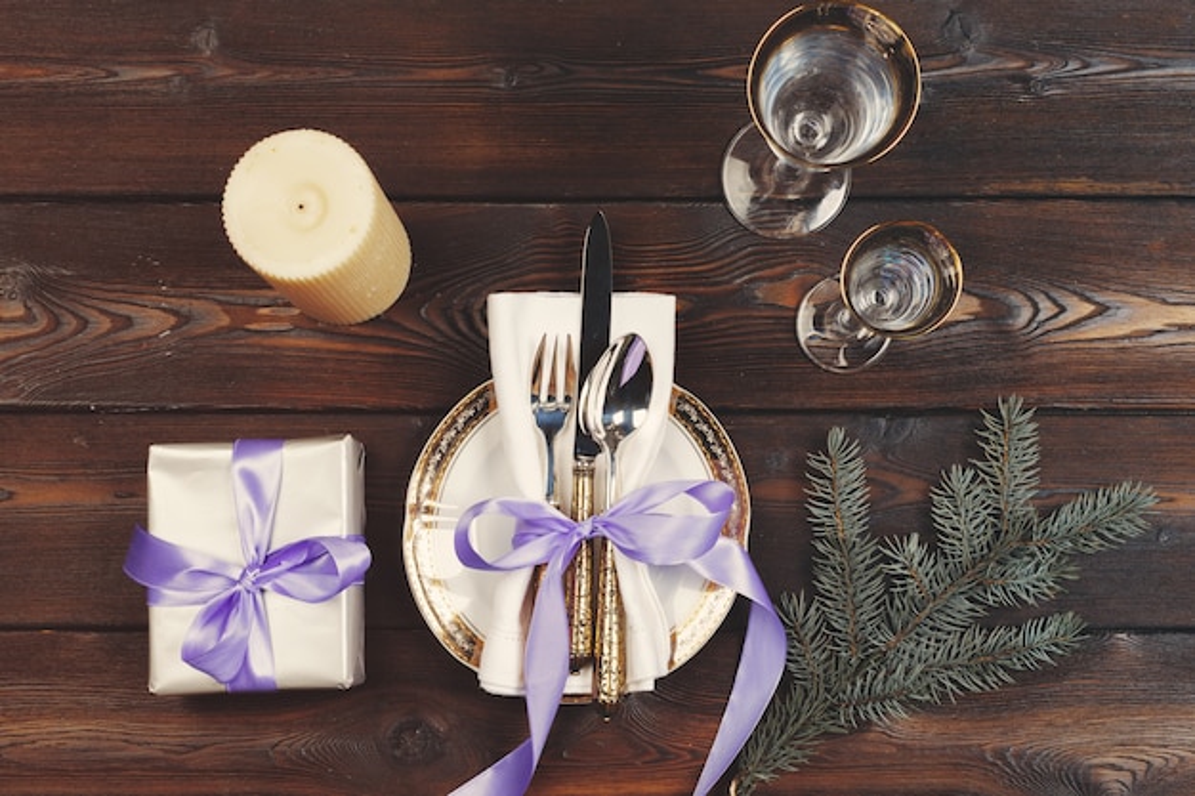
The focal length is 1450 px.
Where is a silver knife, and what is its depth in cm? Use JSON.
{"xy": [585, 445], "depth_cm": 70.3}
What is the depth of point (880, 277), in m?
0.735
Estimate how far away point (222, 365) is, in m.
0.761
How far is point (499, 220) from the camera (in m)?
0.762
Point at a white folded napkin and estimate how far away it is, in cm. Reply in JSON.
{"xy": [531, 464], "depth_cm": 70.7}
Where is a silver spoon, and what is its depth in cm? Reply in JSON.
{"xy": [609, 430], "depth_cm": 70.0}
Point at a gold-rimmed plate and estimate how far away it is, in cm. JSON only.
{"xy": [483, 478], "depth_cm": 73.0}
